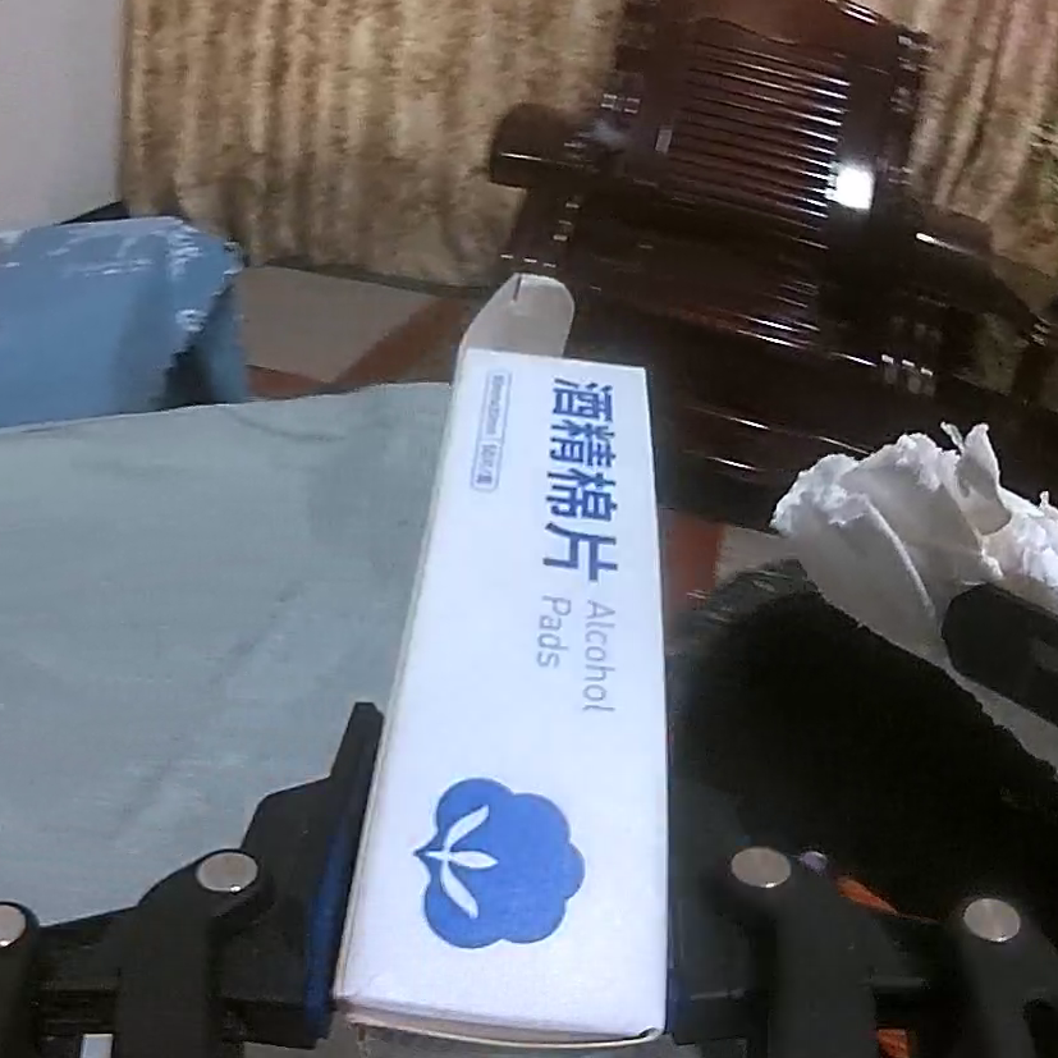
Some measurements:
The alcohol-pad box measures 0.031 meters across.
